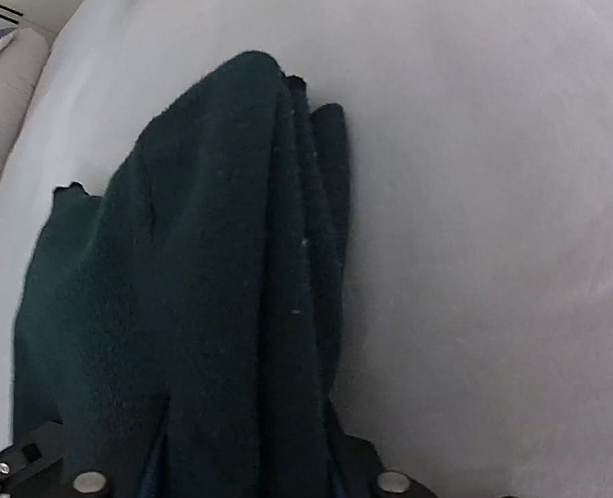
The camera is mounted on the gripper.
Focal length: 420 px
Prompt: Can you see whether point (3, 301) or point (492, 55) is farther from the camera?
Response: Point (3, 301).

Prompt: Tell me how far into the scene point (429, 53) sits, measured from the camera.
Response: Approx. 13.6 cm.

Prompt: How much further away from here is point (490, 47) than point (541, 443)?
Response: Approx. 4.3 cm.

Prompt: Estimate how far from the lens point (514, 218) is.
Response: Approx. 10.1 cm.

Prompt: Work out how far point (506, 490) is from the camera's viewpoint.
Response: Approx. 7.8 cm.

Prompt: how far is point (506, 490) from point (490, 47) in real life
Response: Approx. 13.4 cm.

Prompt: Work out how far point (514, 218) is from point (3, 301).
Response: Approx. 59.0 cm.

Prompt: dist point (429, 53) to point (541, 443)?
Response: Approx. 13.0 cm.

